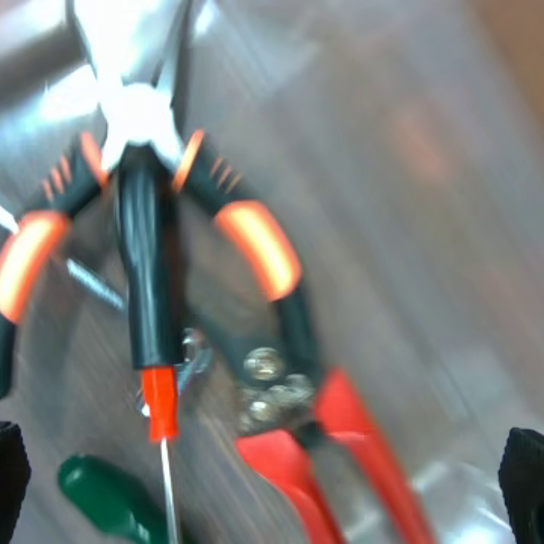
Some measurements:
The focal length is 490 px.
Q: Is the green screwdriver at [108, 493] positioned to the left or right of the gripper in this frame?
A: left
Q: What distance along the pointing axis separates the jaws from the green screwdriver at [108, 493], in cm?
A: 5.8
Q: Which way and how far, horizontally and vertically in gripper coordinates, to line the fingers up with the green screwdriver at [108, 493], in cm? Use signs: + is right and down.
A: (-5.8, 7.9)
